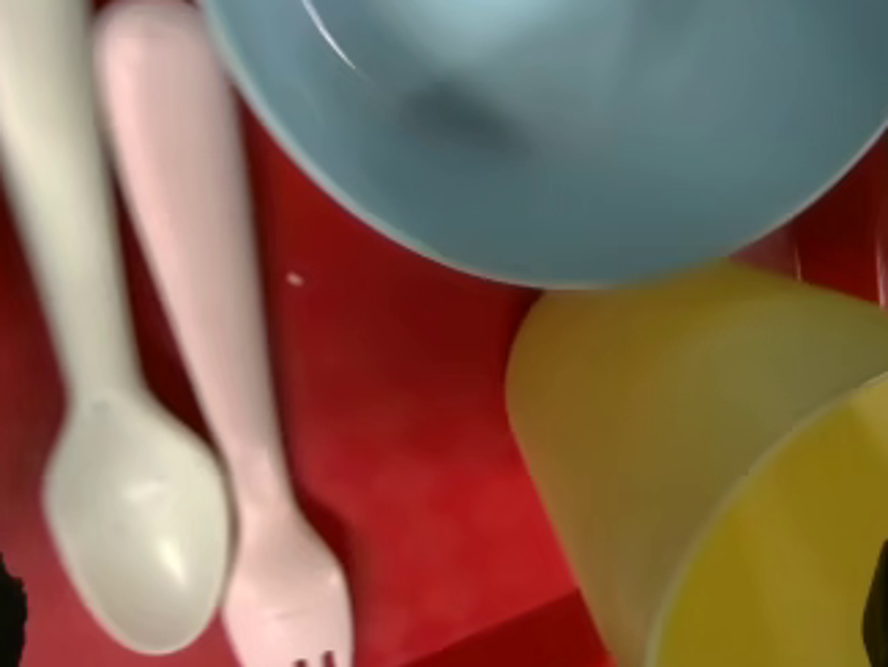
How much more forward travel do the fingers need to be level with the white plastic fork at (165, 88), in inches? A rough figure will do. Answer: 3
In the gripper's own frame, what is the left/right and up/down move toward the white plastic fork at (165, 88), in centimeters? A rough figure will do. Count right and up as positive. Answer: [-5, 3]
